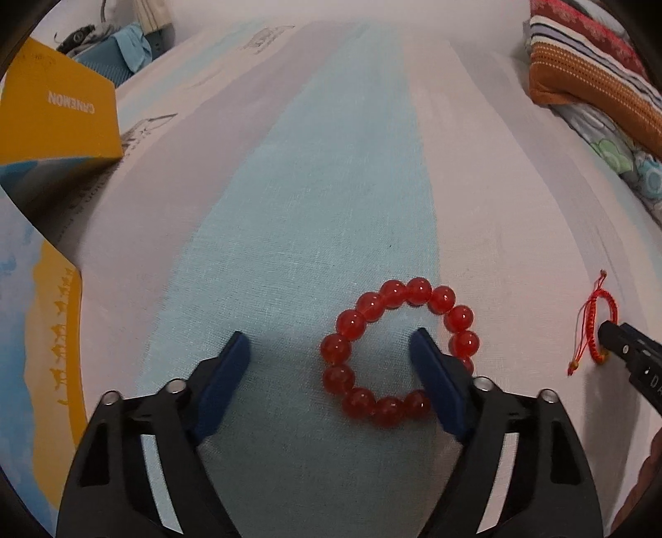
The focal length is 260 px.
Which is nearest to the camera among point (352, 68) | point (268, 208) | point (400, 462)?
point (400, 462)

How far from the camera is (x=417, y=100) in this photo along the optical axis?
10.11 inches

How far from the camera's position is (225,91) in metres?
0.290

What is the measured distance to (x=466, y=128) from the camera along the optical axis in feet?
0.738

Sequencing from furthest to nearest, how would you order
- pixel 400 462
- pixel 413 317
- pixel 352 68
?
pixel 352 68, pixel 413 317, pixel 400 462

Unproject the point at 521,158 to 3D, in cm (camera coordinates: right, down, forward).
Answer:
(21.8, -12.8, 20.5)

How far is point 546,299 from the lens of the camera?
0.391 feet

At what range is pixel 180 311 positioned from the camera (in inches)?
4.70

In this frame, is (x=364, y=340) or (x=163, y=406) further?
(x=364, y=340)

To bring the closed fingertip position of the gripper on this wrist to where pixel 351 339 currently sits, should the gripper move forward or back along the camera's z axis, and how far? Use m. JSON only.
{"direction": "back", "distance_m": 0.020}

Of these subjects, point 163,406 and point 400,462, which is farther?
point 400,462

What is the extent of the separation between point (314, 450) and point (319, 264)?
0.091 metres

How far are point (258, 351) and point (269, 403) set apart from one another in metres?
0.024

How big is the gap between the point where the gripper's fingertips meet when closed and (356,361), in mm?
26

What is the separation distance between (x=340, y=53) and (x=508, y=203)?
458mm

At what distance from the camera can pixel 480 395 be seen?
2.48 inches

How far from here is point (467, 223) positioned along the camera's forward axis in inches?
5.91

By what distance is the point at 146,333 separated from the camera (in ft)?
0.368

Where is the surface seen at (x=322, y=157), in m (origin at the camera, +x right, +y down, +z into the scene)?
(-0.005, -0.088, 0.183)

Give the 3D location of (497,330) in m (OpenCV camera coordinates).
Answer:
(0.090, 0.032, 0.112)

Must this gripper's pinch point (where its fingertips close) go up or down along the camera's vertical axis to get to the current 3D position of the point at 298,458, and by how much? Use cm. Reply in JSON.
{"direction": "down", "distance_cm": 4.4}

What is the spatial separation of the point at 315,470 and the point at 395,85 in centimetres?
41.6

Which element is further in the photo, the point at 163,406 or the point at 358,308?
the point at 358,308

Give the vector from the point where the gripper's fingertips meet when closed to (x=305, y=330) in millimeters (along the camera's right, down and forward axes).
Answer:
(-11, -8, -15)

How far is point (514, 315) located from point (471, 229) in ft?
0.208

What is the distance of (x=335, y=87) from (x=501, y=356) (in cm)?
34.0

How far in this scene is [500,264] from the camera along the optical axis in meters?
0.133
